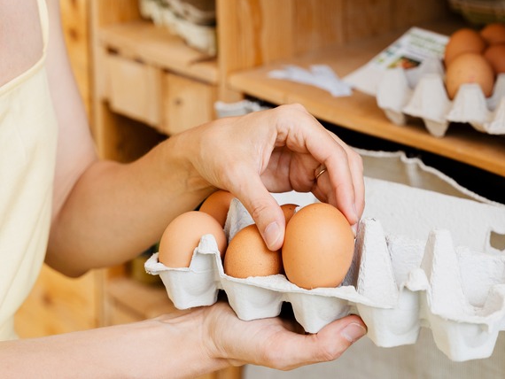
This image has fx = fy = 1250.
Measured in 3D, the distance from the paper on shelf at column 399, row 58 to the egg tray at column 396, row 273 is 40.4 centimetres.
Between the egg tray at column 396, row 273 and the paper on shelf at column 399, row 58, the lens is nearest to the egg tray.
